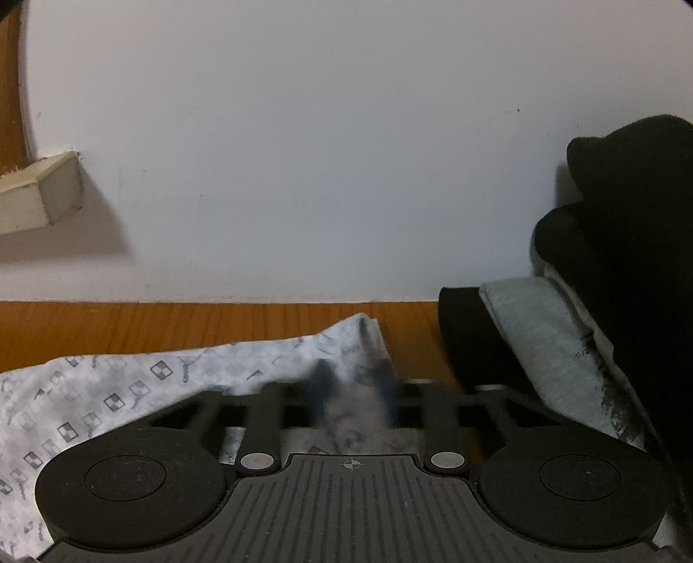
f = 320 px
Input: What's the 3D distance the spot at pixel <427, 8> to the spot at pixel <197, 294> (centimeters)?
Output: 22.7
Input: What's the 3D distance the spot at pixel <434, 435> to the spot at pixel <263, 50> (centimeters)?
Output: 17.2
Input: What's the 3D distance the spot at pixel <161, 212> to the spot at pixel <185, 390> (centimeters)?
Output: 10.6
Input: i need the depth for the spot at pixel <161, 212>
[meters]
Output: 0.172
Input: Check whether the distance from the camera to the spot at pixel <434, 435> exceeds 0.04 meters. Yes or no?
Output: yes
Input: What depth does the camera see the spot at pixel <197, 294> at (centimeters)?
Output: 21.0
